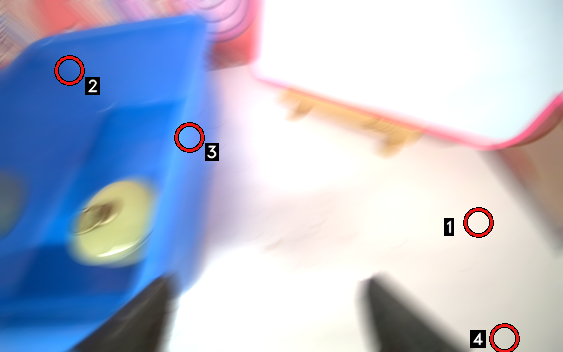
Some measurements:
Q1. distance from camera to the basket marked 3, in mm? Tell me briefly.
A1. Roughly 195 mm from the viewpoint.

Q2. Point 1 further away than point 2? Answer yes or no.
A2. no

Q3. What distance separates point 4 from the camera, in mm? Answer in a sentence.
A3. I'd estimate 193 mm.

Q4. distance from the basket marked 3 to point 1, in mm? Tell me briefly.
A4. Roughly 354 mm.

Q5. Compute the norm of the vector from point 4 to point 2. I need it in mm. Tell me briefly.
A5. Around 699 mm, point to point.

